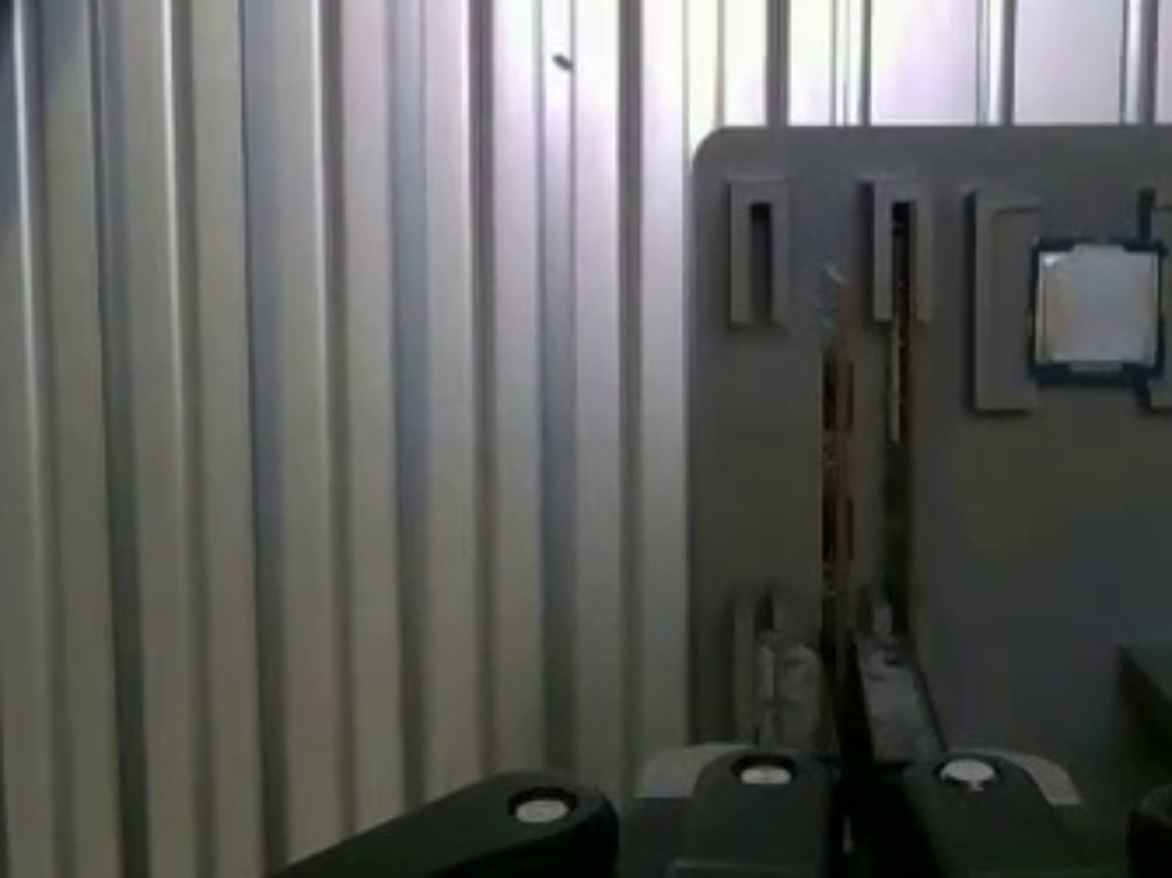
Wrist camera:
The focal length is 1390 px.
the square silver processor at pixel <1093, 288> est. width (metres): 0.03
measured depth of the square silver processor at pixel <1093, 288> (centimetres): 36
